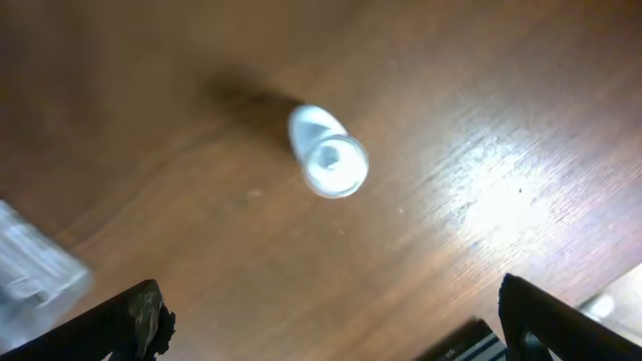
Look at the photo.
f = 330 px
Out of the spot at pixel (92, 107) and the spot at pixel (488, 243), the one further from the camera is the spot at pixel (488, 243).
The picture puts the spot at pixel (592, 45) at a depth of 28.5 cm.
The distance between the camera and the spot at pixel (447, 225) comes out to 31.8 cm.
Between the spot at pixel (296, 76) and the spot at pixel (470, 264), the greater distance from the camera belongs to the spot at pixel (470, 264).
